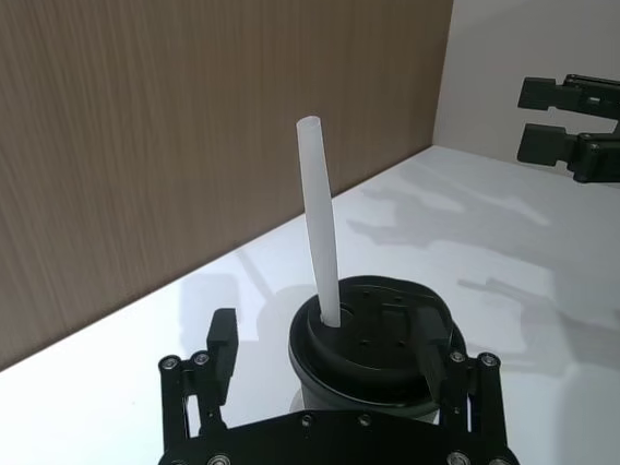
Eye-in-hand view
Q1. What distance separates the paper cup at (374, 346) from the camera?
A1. It's roughly 20.0 centimeters from the lens.

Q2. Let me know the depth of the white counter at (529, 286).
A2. It's roughly 43.1 centimeters from the lens.

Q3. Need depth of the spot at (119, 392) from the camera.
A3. That's 31.1 centimeters.

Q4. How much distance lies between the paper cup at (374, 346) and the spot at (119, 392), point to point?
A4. The distance is about 21.2 centimeters.

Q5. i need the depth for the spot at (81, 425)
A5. Somewhere near 28.8 centimeters.

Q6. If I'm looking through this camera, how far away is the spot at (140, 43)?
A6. Maybe 31.6 centimeters.

